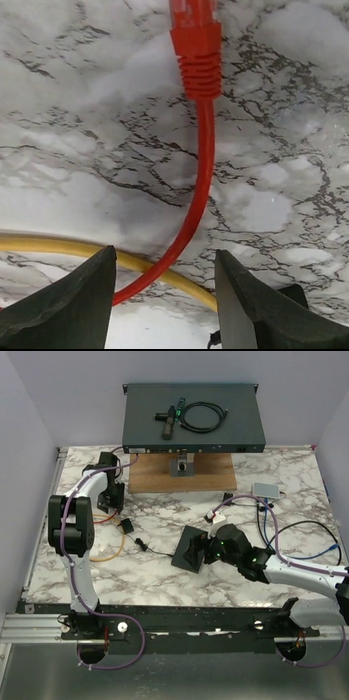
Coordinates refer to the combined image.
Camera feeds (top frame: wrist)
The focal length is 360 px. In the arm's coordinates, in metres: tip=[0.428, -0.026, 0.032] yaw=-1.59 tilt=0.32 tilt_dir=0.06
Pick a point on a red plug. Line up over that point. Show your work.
Red plug: pixel (194, 24)
Going straight down, the gripper lands at: (166, 245)
Error right in the image ≈ 0.010 m
Error up in the image ≈ 0.086 m
Image right, in the arm's axes = (cos(yaw), sin(yaw)) = (cos(-1.59), sin(-1.59)) = (-0.019, -1.000)
Image up, in the arm's axes = (-sin(yaw), cos(yaw)) = (1.000, -0.019)
Move = error right · image right + error up · image up = 0.010 · (-0.019, -1.000) + 0.086 · (1.000, -0.019) = (0.086, -0.012) m
New position = tip + move = (0.428, -0.026) + (0.086, -0.012) = (0.514, -0.038) m
Length of the move = √(0.086² + (-0.012)²) = 0.087 m
Already lined up (within 0.02 m)? 0.087 ≥ 0.02, so no
